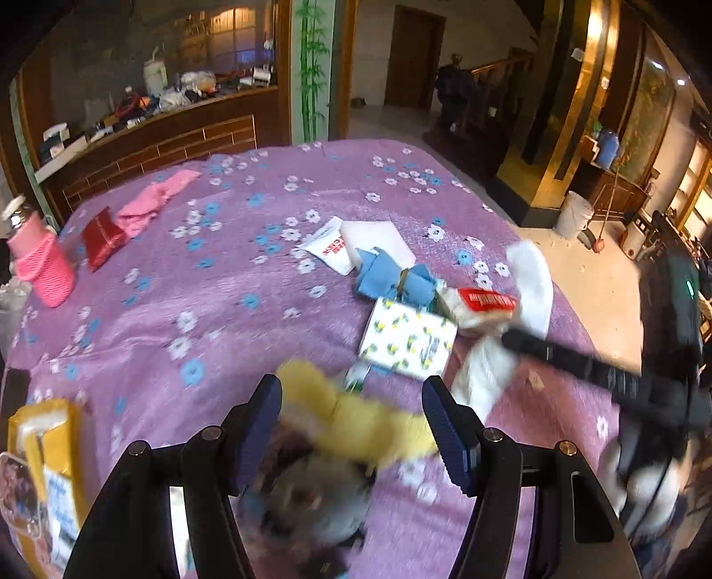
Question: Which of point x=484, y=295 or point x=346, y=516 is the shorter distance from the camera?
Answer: point x=346, y=516

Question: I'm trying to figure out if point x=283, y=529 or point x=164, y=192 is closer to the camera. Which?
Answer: point x=283, y=529

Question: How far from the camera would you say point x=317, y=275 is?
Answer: about 297 mm

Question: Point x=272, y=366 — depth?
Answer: about 227 mm

